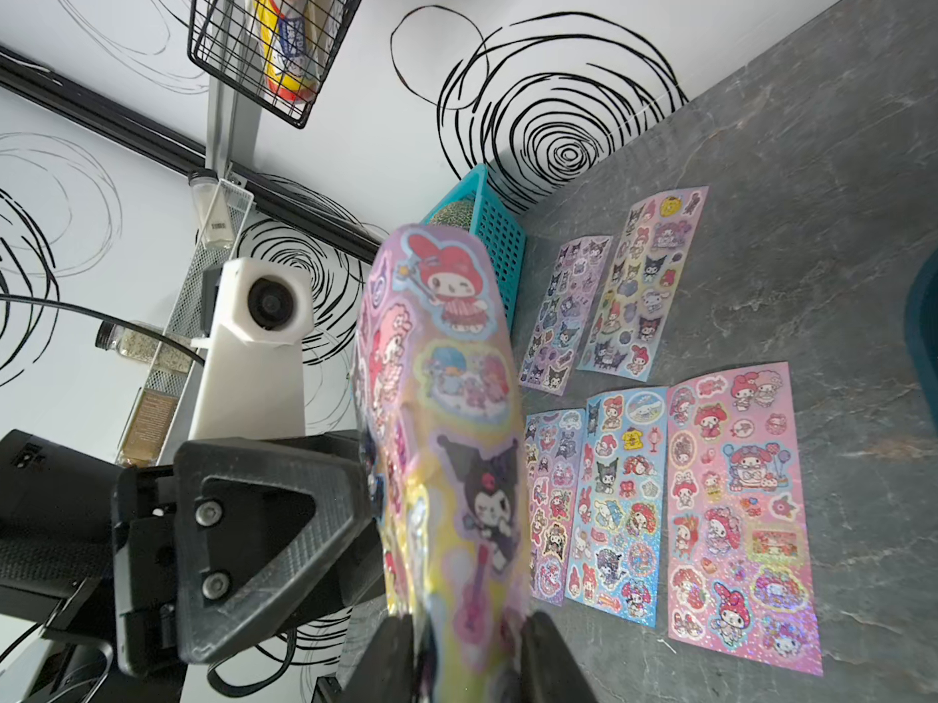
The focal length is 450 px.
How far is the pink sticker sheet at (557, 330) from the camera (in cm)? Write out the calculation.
True size ≈ 17.3 cm
Opposite edges: (539, 389), (588, 237)
Size in pixels = √((588 - 539)² + (389 - 237)²) = 160 px
Distance from the camera = focal length × true size / size in pixels = 450 × 17.3 / 160 = 48.7 cm
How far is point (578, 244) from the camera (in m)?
0.52
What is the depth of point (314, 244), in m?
0.86
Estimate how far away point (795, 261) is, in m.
0.31
